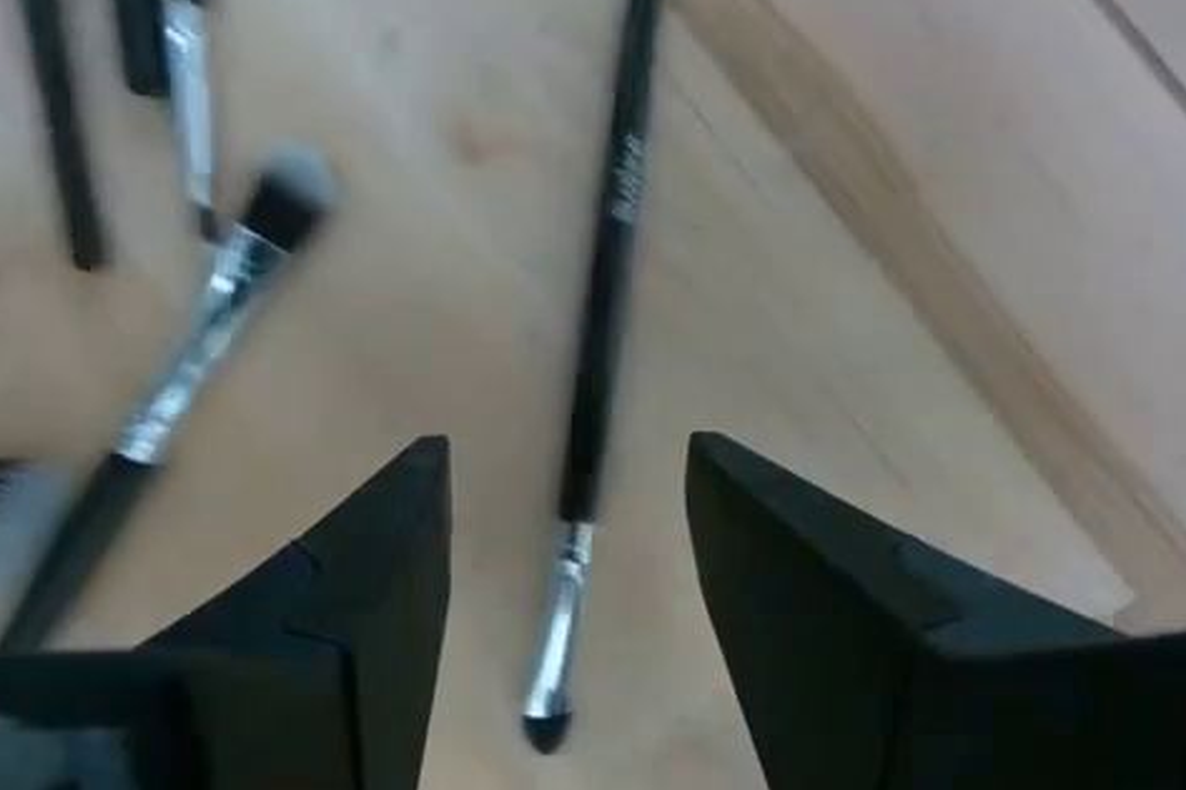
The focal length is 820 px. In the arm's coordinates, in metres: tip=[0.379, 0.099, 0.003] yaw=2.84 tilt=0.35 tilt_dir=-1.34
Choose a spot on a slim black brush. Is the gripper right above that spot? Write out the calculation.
Slim black brush: pixel (605, 269)
Going straight down, the gripper lands at: (594, 459)
Gap right in the picture ~ 0.001 m
Gap up in the picture ~ 0.028 m
Picture right, in the arm's axes = (cos(yaw), sin(yaw)) = (cos(2.84), sin(2.84)) = (-0.955, 0.297)
Picture up, in the arm's axes = (-sin(yaw), cos(yaw)) = (-0.297, -0.955)
Move = gap right * picture right + gap up * picture up = 0.001 * (-0.955, 0.297) + 0.028 * (-0.297, -0.955) = (-0.009, -0.026) m
Goal = tip + move = (0.379, 0.099) + (-0.009, -0.026) = (0.370, 0.073) m
Length of the move = sqrt((-0.009)**2 + (-0.026)**2) = 0.028 m
Lined up (within 0.02 m)? 0.028 >= 0.02, so no
